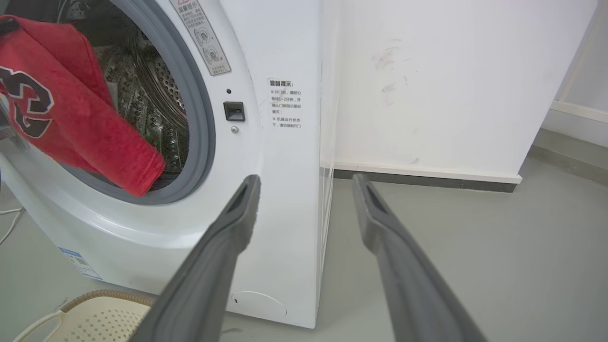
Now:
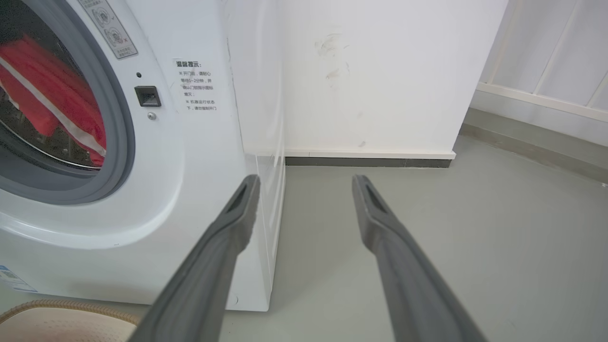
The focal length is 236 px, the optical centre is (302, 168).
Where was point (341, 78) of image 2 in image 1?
[398, 92]
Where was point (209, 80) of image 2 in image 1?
[298, 99]
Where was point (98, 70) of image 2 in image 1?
[192, 85]
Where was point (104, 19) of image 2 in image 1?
[204, 38]
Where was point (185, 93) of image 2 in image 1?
[273, 110]
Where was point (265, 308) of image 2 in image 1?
[312, 326]
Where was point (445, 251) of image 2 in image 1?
[510, 287]
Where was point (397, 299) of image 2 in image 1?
on the gripper
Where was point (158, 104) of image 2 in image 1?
[243, 119]
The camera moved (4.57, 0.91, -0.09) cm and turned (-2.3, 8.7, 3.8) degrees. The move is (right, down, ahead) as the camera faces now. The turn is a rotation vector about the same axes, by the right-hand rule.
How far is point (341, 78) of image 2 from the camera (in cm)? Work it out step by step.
Match in image 1: (398, 92)
Lens distortion: small
Corrected for the turn = (398, 92) rotated by (2.3, -8.7, -3.8) degrees = (354, 80)
Parallax in x = 354 - 341 = 13 px
Pixels from centre = 354 - 302 = 52 px
Depth = (focal length * move right - pixels from centre * move ahead) / parallax = (236 * 4.57 - 52 * (-0.09)) / 13 = (1078.52 - (-4.68)) / 13 = 1083.2 / 13 = 83.3 cm
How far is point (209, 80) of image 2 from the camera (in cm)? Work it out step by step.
Match in image 1: (298, 99)
Lens distortion: small
Corrected for the turn = (298, 99) rotated by (2.3, -8.7, -3.8) degrees = (256, 89)
Parallax in x = 256 - 209 = 47 px
Pixels from centre = 256 - 302 = -46 px
Depth = (focal length * move right - pixels from centre * move ahead) / parallax = (236 * 4.57 - (-46) * (-0.09)) / 47 = (1078.52 - 4.14) / 47 = 1074.38 / 47 = 22.9 cm
